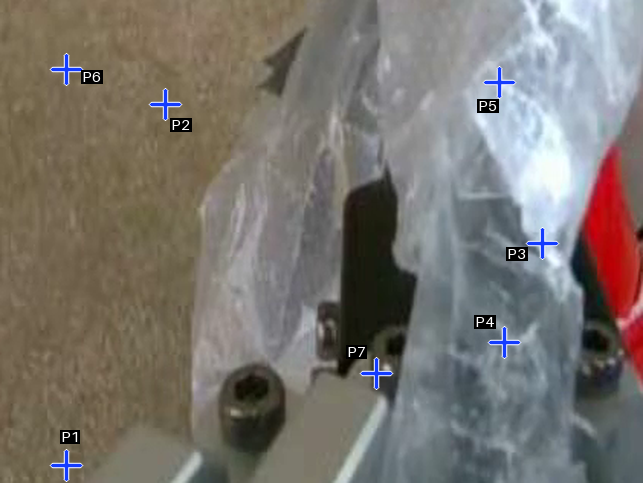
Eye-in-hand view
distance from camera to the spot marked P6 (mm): 479
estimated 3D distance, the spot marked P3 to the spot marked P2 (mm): 429
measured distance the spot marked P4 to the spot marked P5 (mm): 28
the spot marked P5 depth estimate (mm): 104
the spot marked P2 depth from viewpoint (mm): 503
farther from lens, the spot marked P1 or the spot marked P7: spot marked P1
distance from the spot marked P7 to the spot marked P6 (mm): 427
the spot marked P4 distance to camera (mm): 97
